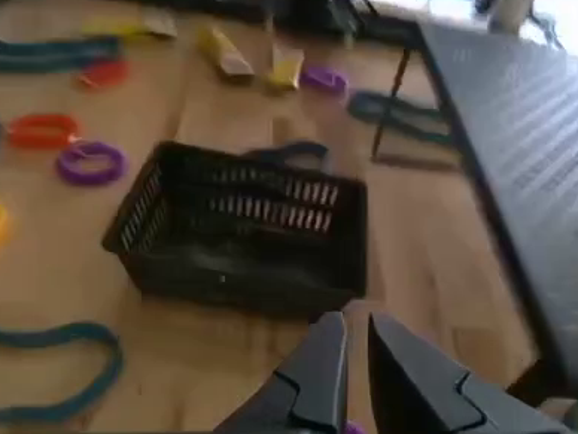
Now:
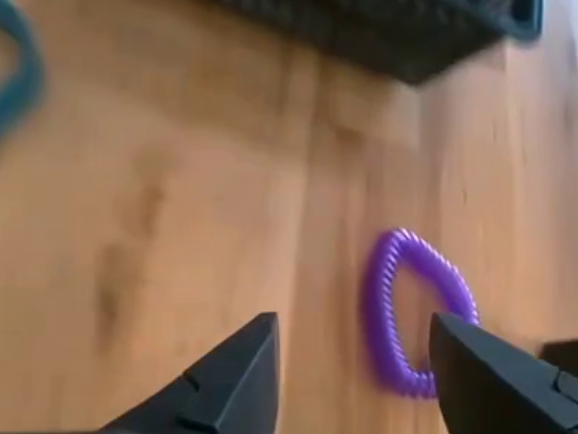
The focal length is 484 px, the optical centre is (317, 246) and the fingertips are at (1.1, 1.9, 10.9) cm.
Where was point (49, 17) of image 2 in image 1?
[124, 328]
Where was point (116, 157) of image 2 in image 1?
[159, 392]
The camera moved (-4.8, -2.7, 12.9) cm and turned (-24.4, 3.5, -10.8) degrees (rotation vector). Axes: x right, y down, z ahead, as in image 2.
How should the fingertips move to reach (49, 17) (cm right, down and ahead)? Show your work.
Match in image 1: (124, 328)
Lens distortion: small
Corrected for the turn = (124, 328) rotated by (24.4, -3.5, 10.8) degrees = (88, 75)
Shift in y = 75 - 17 = 58 px
Pixels from centre = 75 - 246 = -171 px
Depth = (focal length * move down - pixels from centre * move ahead) / shift = (484 * (-2.7) - (-171) * 12.9) / 58 = (-1306.8 - (-2205.9)) / 58 = 899.1 / 58 = 15.5 cm
Right of the camera = (x - centre x) * depth / focal length = (49 - 317) * 15.5 / 484 = -8.6 cm
Down from the camera = (y - centre y) * depth / focal length = (17 - 246) * 15.5 / 484 = -7.3 cm
Offset = (right, down, depth) - fingertips = (-8.6, -7.3, 15.5) - (1.1, 1.9, 10.9) = (-9.7, -9.2, 4.6) cm
Would closing now pinch that exact spot? no
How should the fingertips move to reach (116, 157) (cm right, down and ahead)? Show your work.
Match in image 1: (159, 392)
Lens distortion: small
Corrected for the turn = (159, 392) rotated by (24.4, -3.5, 10.8) degrees = (124, 148)
Shift in y = 148 - 157 = -9 px, too small to triangulate
Estimated depth: about 14.2 cm
Right of the camera = (x - centre x) * depth / focal length = (116 - 317) * 14.2 / 484 = -5.9 cm
Down from the camera = (y - centre y) * depth / focal length = (157 - 246) * 14.2 / 484 = -2.6 cm
Offset = (right, down, depth) - fingertips = (-5.9, -2.6, 14.2) - (1.1, 1.9, 10.9) = (-7.0, -4.5, 3.3) cm
Would closing now pinch that exact spot? no
